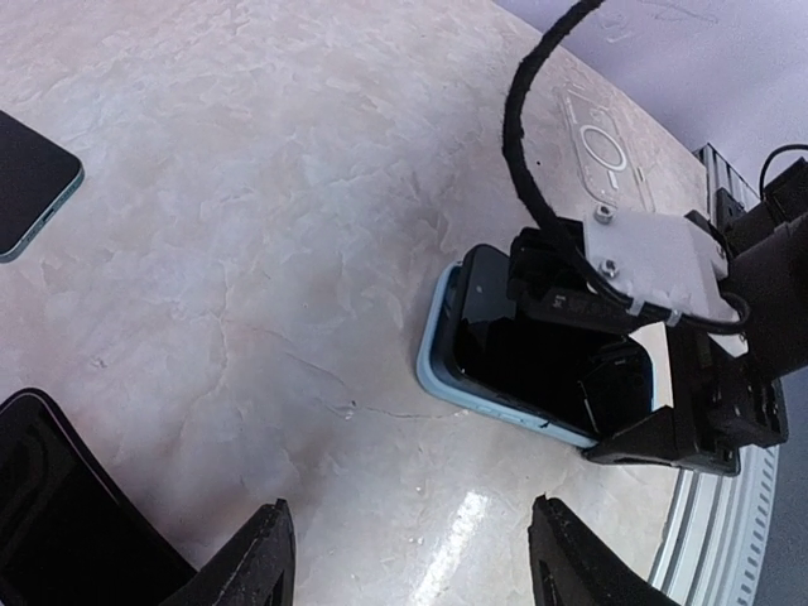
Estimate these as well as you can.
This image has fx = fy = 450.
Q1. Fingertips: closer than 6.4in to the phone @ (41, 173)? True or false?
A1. false

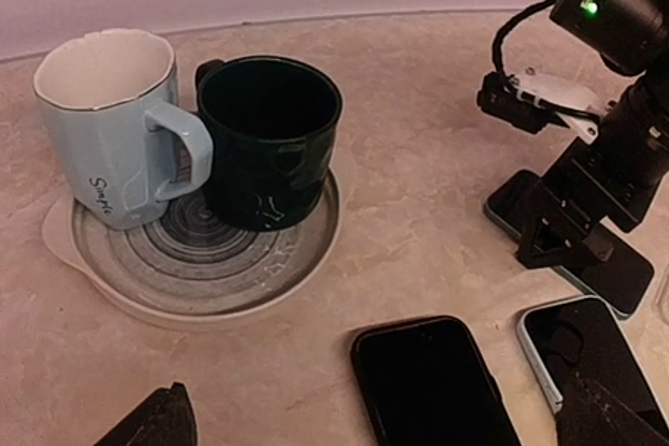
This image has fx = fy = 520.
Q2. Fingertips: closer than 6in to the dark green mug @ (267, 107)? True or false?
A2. false

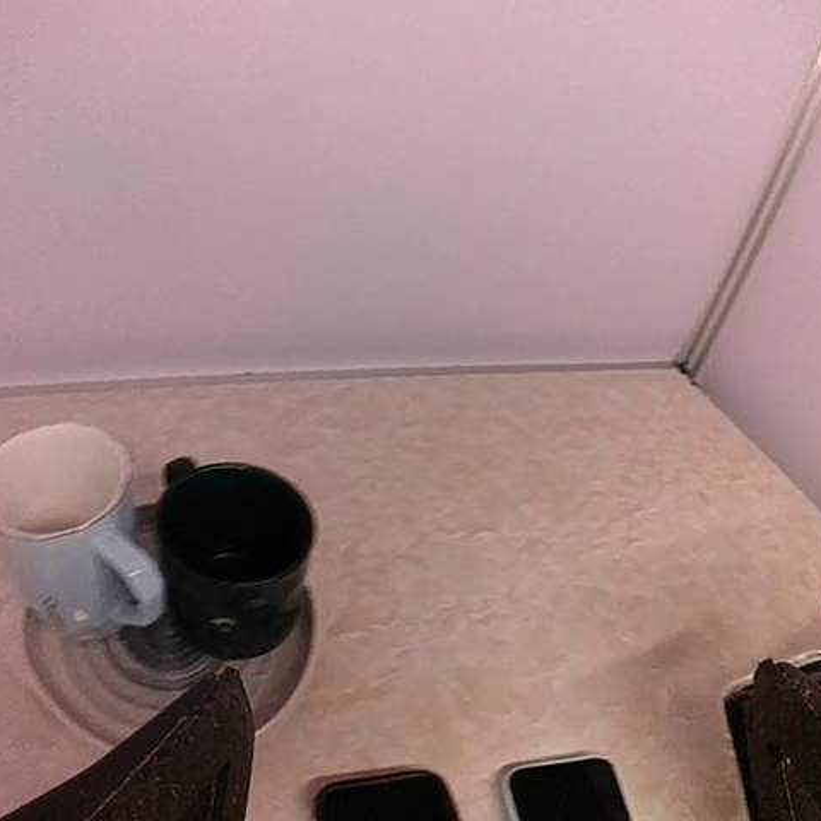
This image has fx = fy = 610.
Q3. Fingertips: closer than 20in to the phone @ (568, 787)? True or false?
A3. true

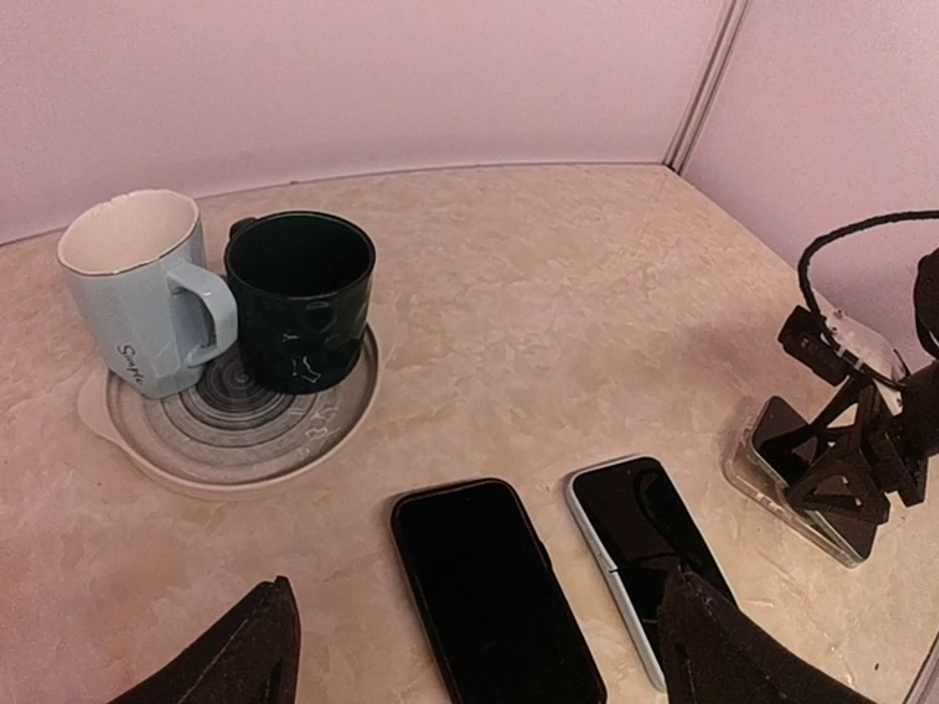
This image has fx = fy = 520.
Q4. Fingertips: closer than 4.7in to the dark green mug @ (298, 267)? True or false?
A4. false

